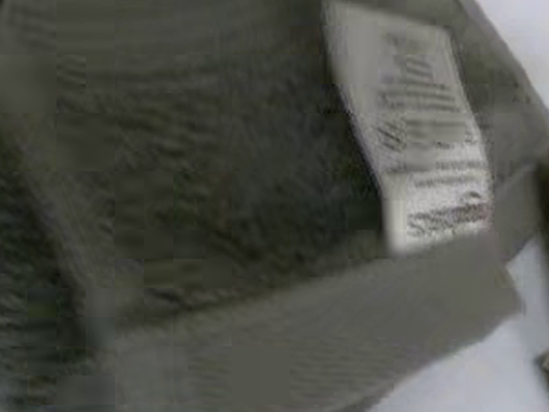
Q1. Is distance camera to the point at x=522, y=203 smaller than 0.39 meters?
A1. Yes.

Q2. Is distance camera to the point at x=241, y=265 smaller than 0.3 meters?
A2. Yes.

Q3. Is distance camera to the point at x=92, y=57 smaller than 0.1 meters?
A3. No.

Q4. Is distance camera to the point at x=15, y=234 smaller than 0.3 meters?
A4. Yes.

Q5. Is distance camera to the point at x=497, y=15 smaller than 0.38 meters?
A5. Yes.

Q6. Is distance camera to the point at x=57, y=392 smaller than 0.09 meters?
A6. No.

